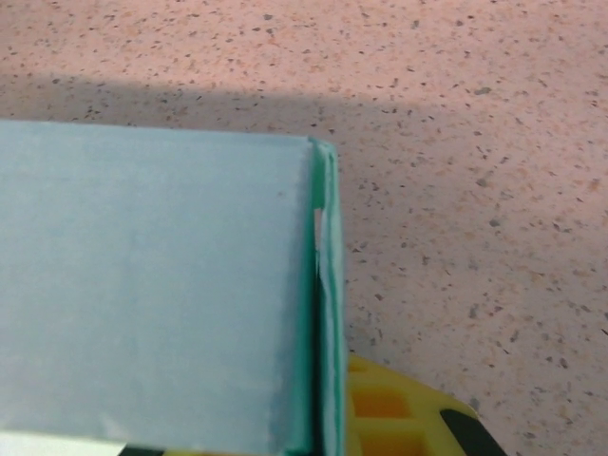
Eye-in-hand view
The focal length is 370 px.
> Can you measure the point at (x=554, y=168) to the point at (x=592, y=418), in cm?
9.3
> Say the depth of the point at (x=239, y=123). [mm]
168
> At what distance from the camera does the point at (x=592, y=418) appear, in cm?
12.4
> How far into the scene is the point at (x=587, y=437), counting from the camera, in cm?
12.3
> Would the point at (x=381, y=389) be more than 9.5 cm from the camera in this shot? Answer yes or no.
No
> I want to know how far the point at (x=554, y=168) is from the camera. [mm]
150
